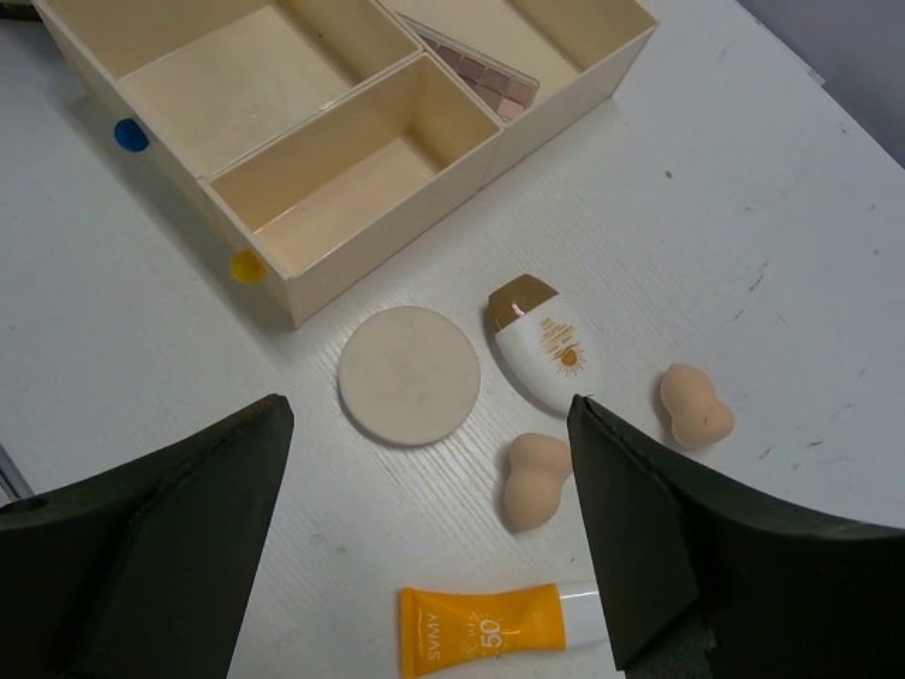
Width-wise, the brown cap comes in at 1in.
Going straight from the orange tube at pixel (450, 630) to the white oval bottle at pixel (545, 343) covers 7in.
